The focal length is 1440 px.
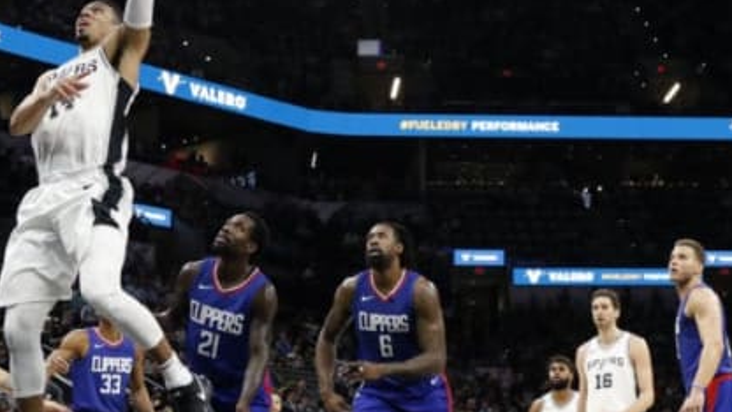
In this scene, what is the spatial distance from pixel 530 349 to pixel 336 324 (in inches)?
1017

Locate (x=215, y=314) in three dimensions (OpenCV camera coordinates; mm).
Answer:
(-882, 634, 8424)

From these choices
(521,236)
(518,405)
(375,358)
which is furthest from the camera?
(521,236)

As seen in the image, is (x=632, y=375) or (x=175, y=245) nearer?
(x=632, y=375)

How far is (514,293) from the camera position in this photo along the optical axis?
37.3 m

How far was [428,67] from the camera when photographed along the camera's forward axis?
3989 centimetres

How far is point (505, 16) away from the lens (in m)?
40.5

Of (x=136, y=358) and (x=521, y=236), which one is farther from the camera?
(x=521, y=236)

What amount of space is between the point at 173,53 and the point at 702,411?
26.5 meters

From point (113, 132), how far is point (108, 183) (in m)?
0.30

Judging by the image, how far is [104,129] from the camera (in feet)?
22.6

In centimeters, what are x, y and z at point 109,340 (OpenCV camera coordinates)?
(-190, 100, 1062)

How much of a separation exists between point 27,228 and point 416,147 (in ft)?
111

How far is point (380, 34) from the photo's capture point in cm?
3988

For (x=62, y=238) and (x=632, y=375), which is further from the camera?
(x=632, y=375)

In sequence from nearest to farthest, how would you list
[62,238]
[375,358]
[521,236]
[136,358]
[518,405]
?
[62,238]
[375,358]
[136,358]
[518,405]
[521,236]

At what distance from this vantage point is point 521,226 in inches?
1451

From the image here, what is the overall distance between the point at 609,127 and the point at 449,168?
17.1 feet

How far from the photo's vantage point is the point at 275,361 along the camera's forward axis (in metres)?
28.0

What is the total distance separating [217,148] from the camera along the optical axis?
39.6m

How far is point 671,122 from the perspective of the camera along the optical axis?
3742 centimetres

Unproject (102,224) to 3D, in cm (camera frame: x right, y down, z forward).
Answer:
(-121, 9, 663)

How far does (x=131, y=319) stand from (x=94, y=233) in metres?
0.43
